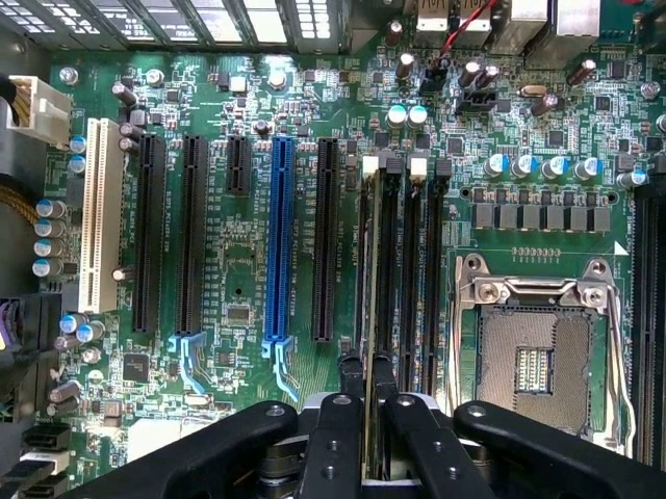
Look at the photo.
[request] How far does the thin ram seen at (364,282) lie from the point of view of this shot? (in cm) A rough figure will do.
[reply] 19 centimetres.
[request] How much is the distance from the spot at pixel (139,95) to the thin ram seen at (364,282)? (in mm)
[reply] 138 millimetres.
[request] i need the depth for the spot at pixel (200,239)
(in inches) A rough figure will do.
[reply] 7 inches.
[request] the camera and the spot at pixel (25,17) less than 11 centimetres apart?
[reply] No.
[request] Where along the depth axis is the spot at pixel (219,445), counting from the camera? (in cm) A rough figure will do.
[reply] 9 centimetres.
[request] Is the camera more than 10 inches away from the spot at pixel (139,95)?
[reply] No.
